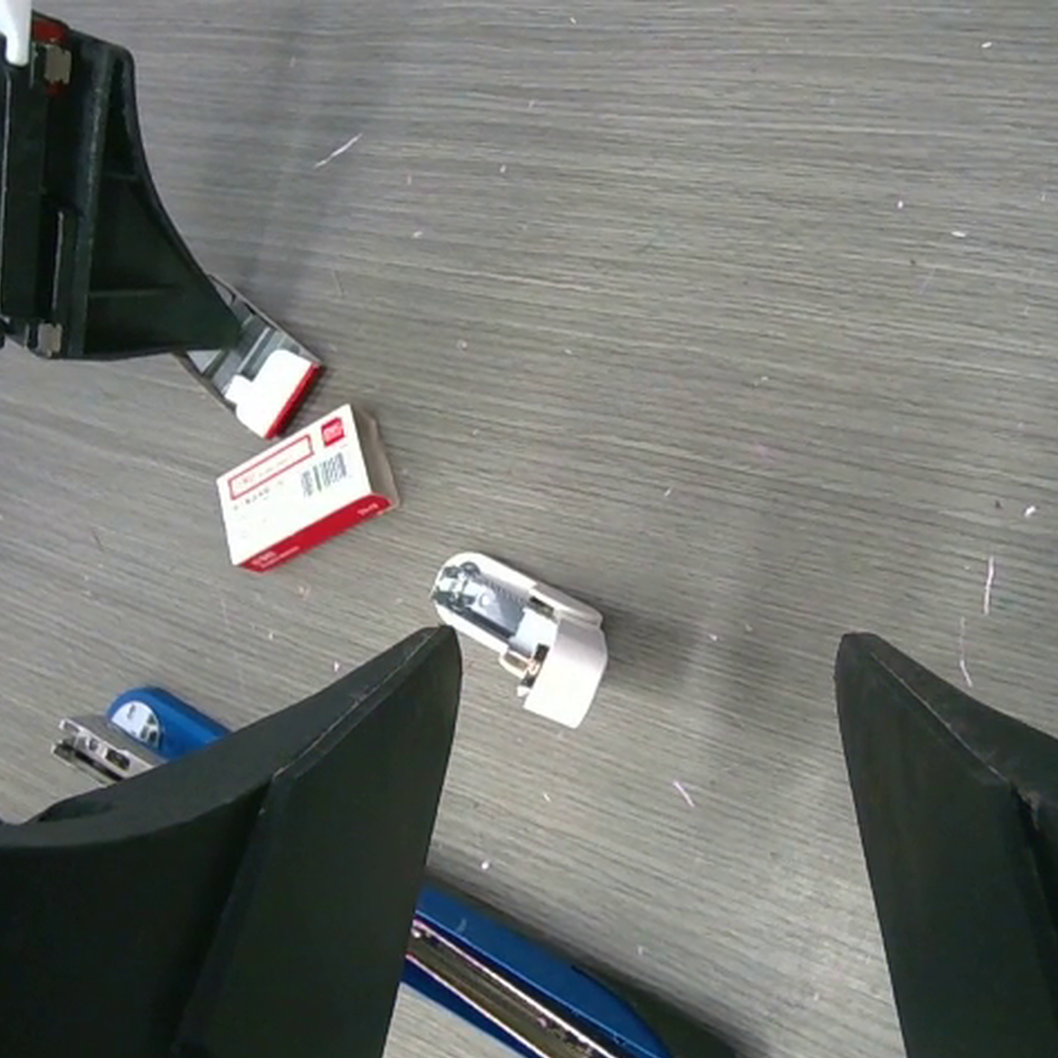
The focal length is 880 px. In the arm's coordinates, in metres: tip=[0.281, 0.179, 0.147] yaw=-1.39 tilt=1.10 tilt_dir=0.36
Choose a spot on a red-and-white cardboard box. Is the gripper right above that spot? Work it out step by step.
Red-and-white cardboard box: pixel (315, 485)
Going straight down, the gripper lands at: (795, 682)
Error right in the picture: about -0.172 m
Error up in the picture: about 0.073 m
Picture right, in the arm's axes = (cos(yaw), sin(yaw)) = (cos(-1.39), sin(-1.39)) = (0.180, -0.984)
Picture up, in the arm's axes = (-sin(yaw), cos(yaw)) = (0.984, 0.180)
Move = error right * picture right + error up * picture up = -0.172 * (0.180, -0.984) + 0.073 * (0.984, 0.180) = (0.041, 0.182) m
New position = tip + move = (0.281, 0.179) + (0.041, 0.182) = (0.322, 0.361) m
Distance to move = sqrt(0.041^2 + 0.182^2) = 0.187 m
Lined up (within 0.02 m)? 0.187 >= 0.02, so no
